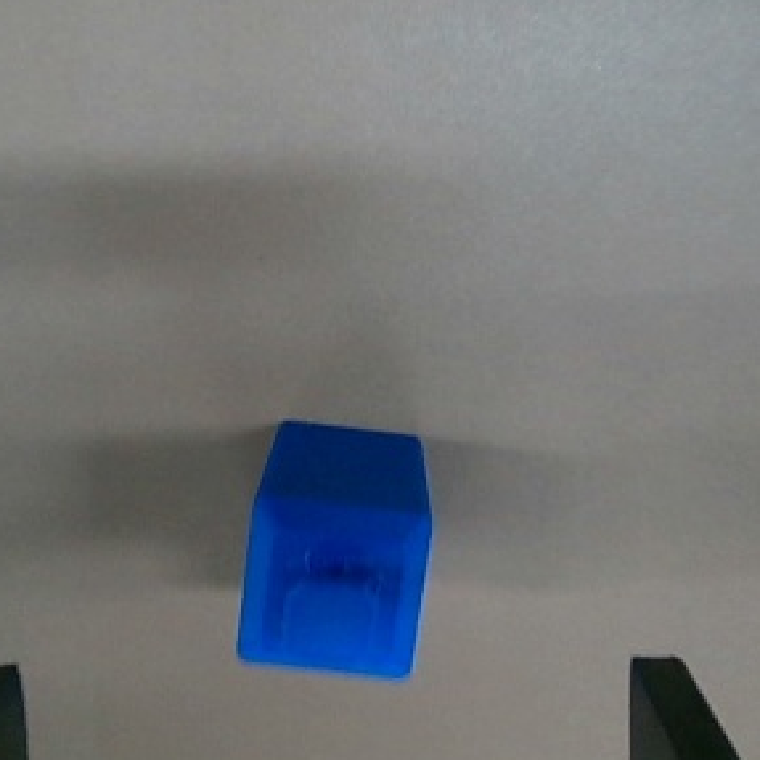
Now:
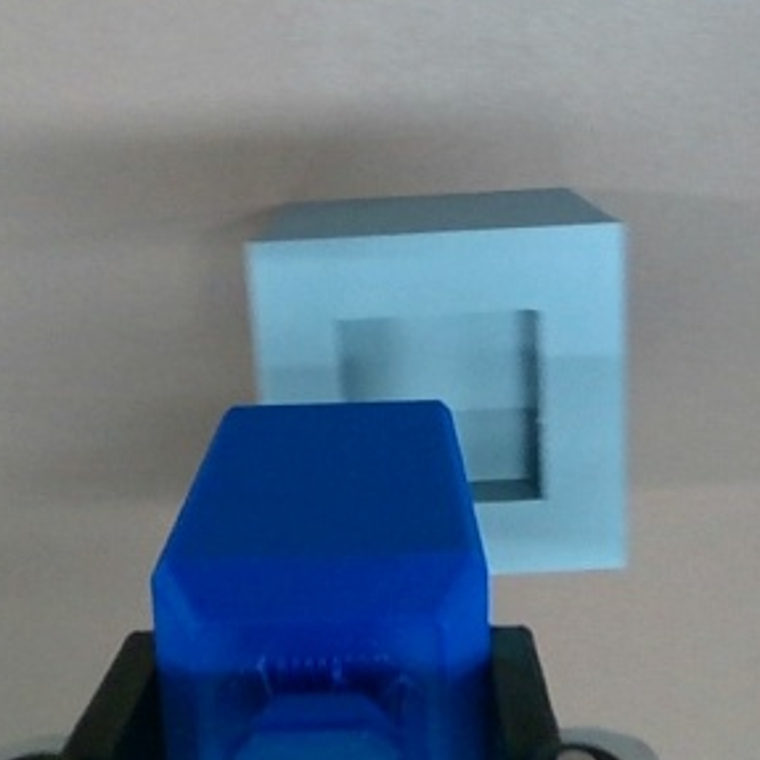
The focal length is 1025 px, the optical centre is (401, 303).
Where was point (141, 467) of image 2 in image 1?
[724, 545]
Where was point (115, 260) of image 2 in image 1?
[728, 332]
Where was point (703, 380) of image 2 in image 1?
out of view
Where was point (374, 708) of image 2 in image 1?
moved
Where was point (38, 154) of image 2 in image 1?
[666, 221]
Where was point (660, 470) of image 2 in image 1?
out of view
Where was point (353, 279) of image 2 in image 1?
out of view
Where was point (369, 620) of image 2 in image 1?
moved
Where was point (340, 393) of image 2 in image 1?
out of view
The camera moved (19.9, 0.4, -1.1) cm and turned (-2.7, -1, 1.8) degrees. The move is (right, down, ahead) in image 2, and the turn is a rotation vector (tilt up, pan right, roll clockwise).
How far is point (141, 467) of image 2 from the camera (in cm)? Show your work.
Same point in image 1: (724, 545)
Lens distortion: small
With the camera's turn undone = (724, 545) rotated by (2.7, 1, -1.8) degrees = (747, 485)
Shift in x = 747 - 141 = 606 px
Pixels from centre = 747 - 401 = 346 px
Depth = (focal length * move right - pixels from centre * move ahead) / shift = (1025 * 19.9 - 346 * (-1.1)) / 606 = (20397.5 - (-380.6)) / 606 = 20778.1 / 606 = 34.3 cm
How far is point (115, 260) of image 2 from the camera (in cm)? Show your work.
Same point in image 1: (728, 332)
Lens distortion: small
With the camera's turn undone = (728, 332) rotated by (2.7, 1, -1.8) degrees = (748, 273)
Shift in x = 748 - 115 = 633 px
Pixels from centre = 748 - 401 = 347 px
Depth = (focal length * move right - pixels from centre * move ahead) / shift = (1025 * 19.9 - 347 * (-1.1)) / 633 = (20397.5 - (-381.7)) / 633 = 20779.2 / 633 = 32.8 cm
